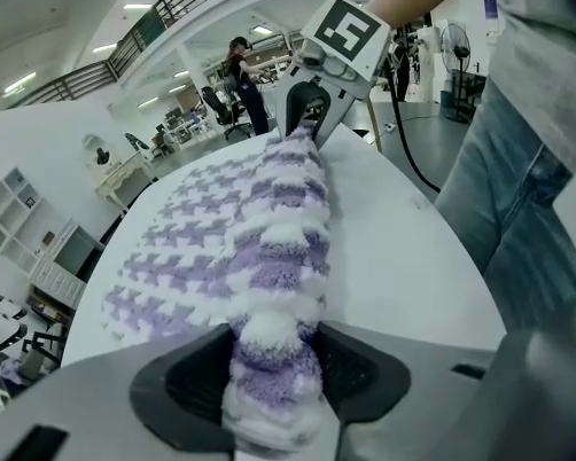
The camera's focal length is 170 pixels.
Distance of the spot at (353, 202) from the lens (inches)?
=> 7.9 inches
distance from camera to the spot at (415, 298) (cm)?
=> 12.0 centimeters
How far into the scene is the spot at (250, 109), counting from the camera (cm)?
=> 242.8 centimeters
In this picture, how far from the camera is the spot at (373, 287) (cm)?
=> 13.5 centimeters
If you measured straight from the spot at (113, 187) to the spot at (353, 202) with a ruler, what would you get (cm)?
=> 505.6 centimeters
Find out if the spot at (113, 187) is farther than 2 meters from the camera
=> yes
